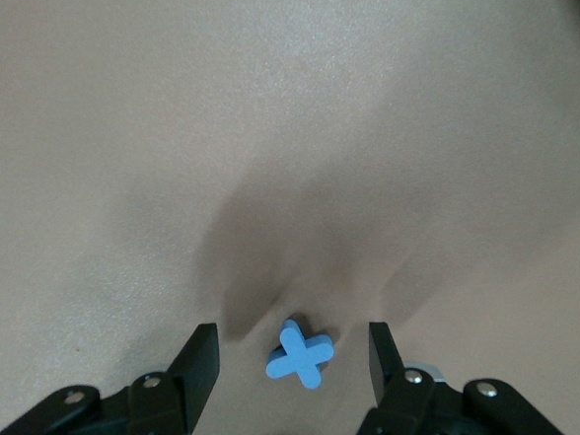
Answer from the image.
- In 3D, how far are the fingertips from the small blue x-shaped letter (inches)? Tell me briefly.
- approx 0.3 inches
